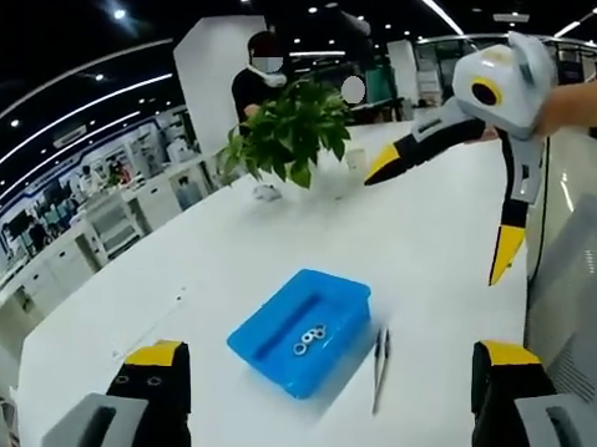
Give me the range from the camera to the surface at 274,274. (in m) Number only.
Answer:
0.504
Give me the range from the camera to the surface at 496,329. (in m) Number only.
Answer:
0.242
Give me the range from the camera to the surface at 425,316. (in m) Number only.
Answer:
0.308
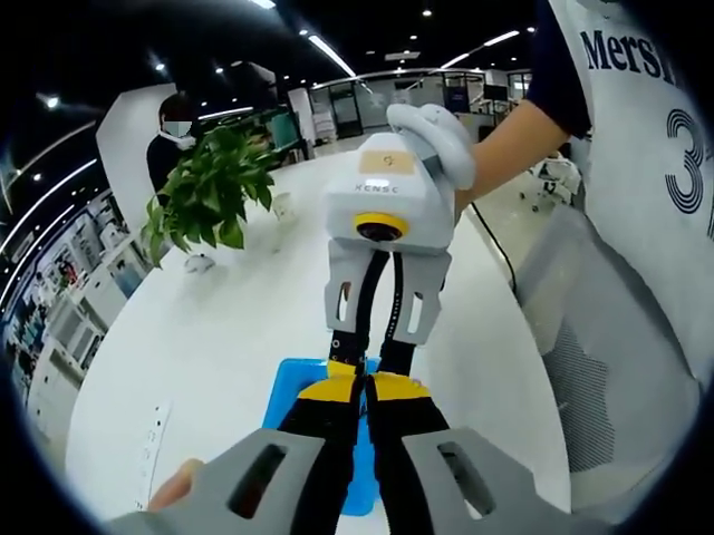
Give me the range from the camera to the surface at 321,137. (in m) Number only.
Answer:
5.665
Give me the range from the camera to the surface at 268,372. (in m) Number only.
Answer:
0.303
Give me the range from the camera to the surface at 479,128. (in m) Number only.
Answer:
3.936
